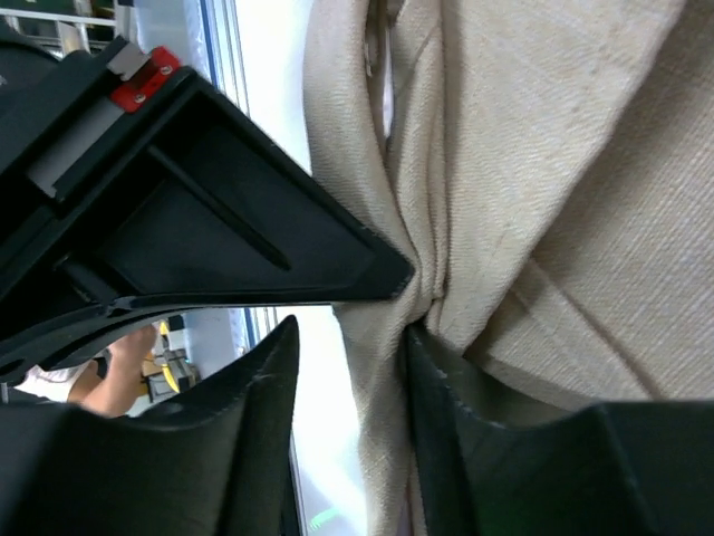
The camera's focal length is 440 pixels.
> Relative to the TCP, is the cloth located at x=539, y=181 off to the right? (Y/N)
Y
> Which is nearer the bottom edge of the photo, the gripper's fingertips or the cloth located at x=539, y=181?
the gripper's fingertips
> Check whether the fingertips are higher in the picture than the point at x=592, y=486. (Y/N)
Y
